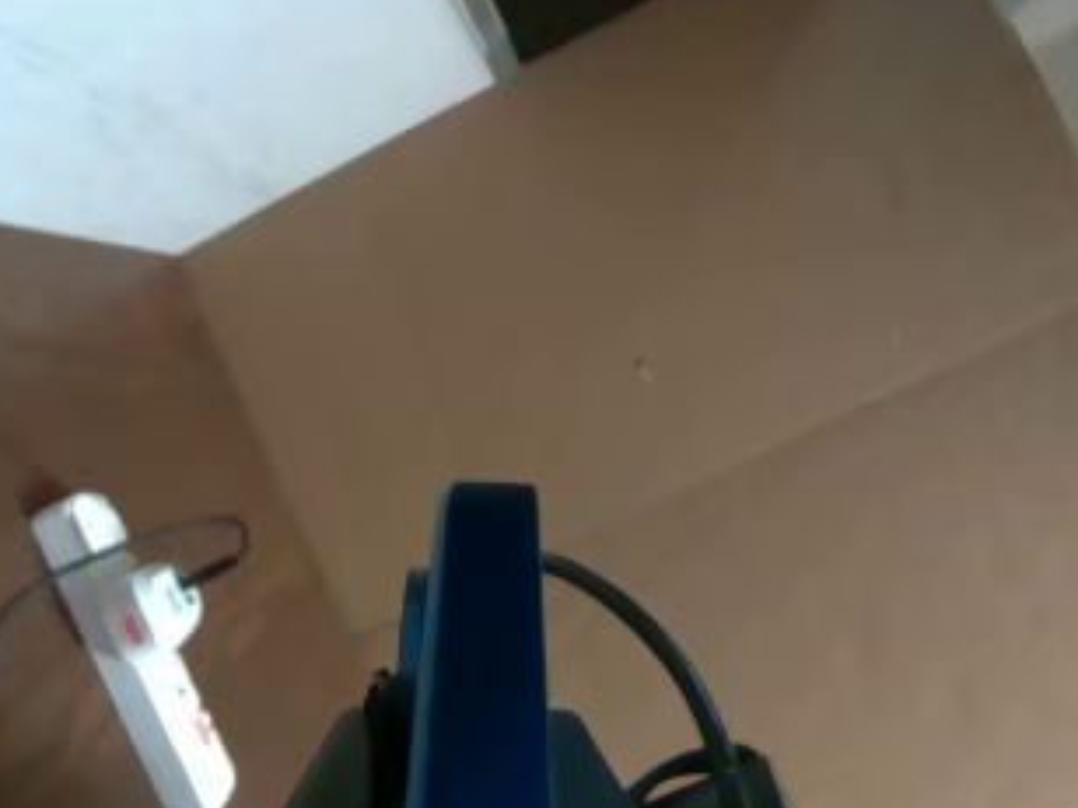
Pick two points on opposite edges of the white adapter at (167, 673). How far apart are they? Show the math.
True size ≈ 20.4 cm
Opposite edges: (81, 495), (226, 794)
Size in pixels = √((226 - 81)² + (794 - 495)²) = 332 px
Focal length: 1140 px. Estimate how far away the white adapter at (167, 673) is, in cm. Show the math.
Distance from the camera = focal length × true size / size in pixels = 1140 × 20.4 / 332 = 70.0 cm
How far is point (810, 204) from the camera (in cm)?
98.4
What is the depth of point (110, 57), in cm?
64.5
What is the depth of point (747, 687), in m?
1.015
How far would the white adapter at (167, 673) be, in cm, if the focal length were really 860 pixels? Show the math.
Distance from the camera = focal length × true size / size in pixels = 860 × 20.4 / 332 = 52.8 cm
